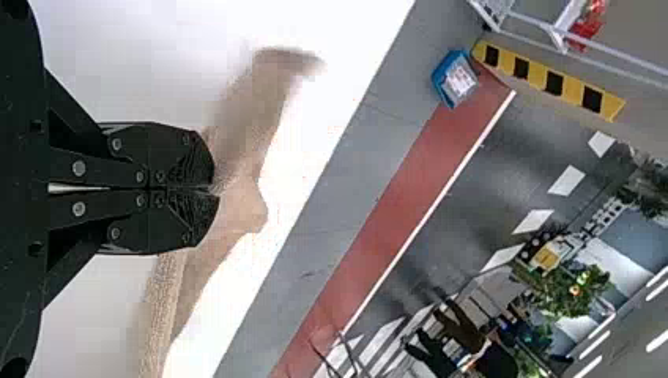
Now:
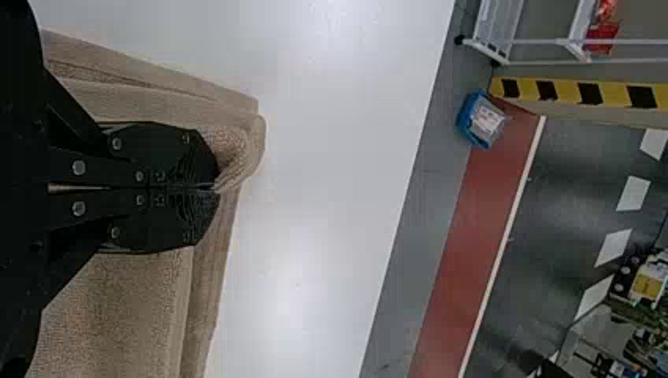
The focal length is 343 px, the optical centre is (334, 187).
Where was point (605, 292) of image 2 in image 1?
[513, 256]
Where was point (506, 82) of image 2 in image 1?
[490, 49]
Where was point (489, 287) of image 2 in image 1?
[416, 230]
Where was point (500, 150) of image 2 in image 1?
[463, 113]
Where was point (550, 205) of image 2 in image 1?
[493, 173]
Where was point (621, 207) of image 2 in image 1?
[553, 190]
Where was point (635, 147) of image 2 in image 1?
[584, 141]
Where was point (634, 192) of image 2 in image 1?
[567, 181]
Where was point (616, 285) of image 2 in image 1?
[523, 252]
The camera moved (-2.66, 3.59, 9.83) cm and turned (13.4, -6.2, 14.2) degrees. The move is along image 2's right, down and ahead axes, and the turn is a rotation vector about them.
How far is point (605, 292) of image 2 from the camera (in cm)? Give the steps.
Same point in image 1: (513, 256)
Lens distortion: small
Corrected for the turn = (513, 256) rotated by (-13.4, 6.2, -14.2) degrees = (601, 293)
Disparity in x = 601 - 605 = -4 px, too small to triangulate
Depth by eye: about 667.2 cm
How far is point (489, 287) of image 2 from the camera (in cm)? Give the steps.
Same point in image 1: (416, 230)
Lens distortion: small
Corrected for the turn = (416, 230) rotated by (-13.4, 6.2, -14.2) degrees = (481, 289)
Disparity in x = 481 - 489 = -8 px, too small to triangulate
Depth by eye: about 282.5 cm
